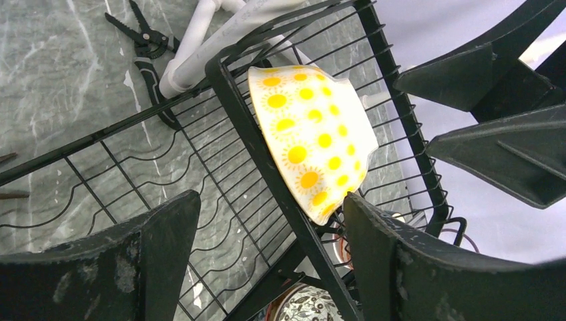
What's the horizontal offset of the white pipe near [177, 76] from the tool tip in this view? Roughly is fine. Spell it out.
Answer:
Left by twelve centimetres
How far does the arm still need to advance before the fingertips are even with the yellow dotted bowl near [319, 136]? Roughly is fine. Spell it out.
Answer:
Four centimetres
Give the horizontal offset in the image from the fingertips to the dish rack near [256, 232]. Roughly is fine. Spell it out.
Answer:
Left by four centimetres
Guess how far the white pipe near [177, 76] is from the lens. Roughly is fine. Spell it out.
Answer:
Thirty-three centimetres
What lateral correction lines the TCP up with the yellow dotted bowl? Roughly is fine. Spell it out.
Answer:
Right by three centimetres
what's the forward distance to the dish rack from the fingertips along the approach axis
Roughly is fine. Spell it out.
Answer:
Twelve centimetres
